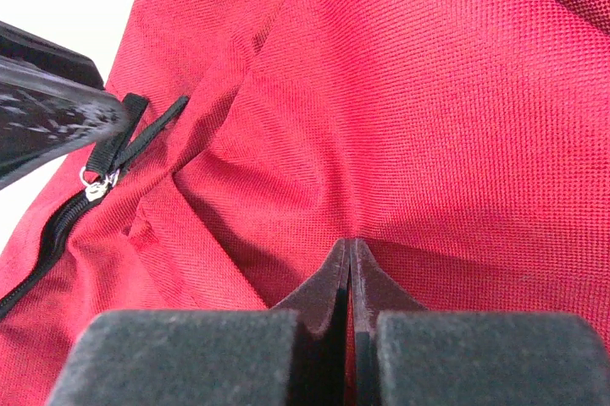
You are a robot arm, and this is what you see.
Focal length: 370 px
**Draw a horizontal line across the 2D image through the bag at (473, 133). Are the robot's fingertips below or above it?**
below

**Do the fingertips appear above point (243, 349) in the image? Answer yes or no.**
yes

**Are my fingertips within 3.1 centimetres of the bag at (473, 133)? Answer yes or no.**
no

